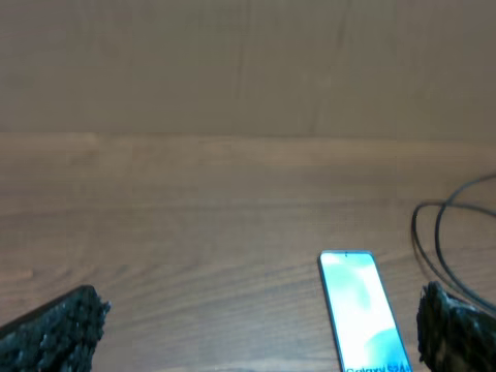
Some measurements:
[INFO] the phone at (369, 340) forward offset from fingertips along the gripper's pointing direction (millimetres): 186
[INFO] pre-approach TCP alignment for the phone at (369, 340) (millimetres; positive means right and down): 115, 243
